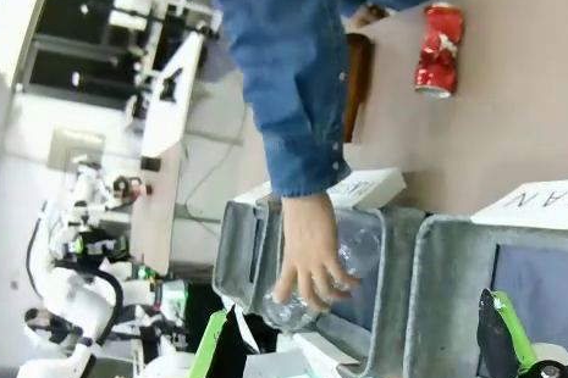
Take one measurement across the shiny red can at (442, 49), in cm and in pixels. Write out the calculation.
Actual size: about 5.0 cm
Opposite edges: (421, 48), (457, 51)
Size in the image = sqrt((457 - 421)^2 + (51 - 48)^2) = 36 px
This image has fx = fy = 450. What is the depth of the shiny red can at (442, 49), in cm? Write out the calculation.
Depth = focal length * actual size / size in the image = 450 * 5.0 / 36 = 62.5 cm
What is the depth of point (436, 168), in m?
0.606
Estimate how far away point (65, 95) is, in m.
4.697
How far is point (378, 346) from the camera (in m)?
0.525
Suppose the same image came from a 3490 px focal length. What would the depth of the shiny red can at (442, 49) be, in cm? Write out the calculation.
Depth = focal length * actual size / size in the image = 3490 * 5.0 / 36 = 484.7 cm
